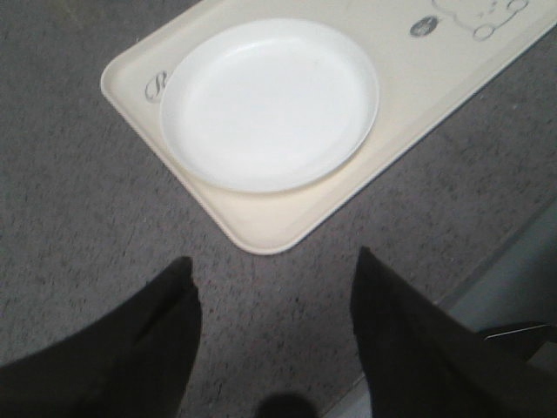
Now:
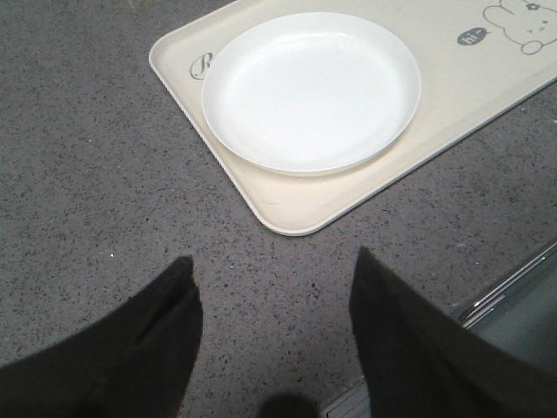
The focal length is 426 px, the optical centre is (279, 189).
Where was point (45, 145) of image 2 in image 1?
[8, 189]
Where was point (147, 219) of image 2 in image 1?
[124, 253]
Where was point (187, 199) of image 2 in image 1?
[161, 228]
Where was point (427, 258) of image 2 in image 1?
[404, 259]
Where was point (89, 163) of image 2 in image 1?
[55, 202]
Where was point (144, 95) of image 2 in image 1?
[104, 123]
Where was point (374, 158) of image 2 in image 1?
[342, 164]
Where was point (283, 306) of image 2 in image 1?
[269, 324]
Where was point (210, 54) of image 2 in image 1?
[163, 73]
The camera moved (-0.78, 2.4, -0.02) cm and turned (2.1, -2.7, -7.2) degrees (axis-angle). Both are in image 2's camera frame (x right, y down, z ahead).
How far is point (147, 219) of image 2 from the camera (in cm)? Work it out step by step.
Same point in image 1: (124, 253)
Lens distortion: small
Without the rotation = (124, 253) rotated by (-2.1, 2.7, 7.2) degrees = (138, 249)
Disparity in y = 249 - 219 = 30 px
Pixels from centre = 249 - 189 = 60 px
Depth = (focal length × move down - pixels from centre × move ahead) / disparity = (426 × 2.4 - 60 × (-0.02)) / 30 = (1022.4 - (-1.2)) / 30 = 1023.6 / 30 = 34.1 cm
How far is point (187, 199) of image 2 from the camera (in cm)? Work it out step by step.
Same point in image 1: (161, 228)
Lens distortion: small
Without the rotation = (161, 228) rotated by (-2.1, 2.7, 7.2) degrees = (177, 229)
Disparity in y = 229 - 199 = 30 px
Pixels from centre = 229 - 189 = 40 px
Depth = (focal length × move down - pixels from centre × move ahead) / disparity = (426 × 2.4 - 40 × (-0.02)) / 30 = (1022.4 - (-0.8)) / 30 = 1023.2 / 30 = 34.1 cm
